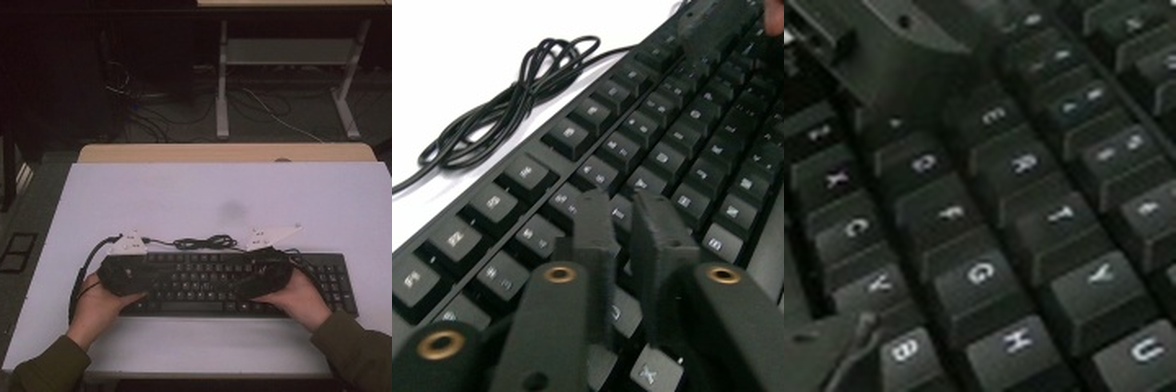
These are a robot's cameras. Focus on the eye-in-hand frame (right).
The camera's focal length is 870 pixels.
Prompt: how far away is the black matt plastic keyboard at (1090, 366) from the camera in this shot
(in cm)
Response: 15 centimetres

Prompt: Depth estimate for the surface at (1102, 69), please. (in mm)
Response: 205 millimetres

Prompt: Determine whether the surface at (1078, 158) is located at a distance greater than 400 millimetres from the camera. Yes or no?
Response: no

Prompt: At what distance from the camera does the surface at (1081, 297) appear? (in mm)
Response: 154 millimetres

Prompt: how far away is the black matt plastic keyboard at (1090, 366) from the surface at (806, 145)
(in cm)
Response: 10 centimetres

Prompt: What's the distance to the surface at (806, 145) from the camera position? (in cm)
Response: 22 centimetres

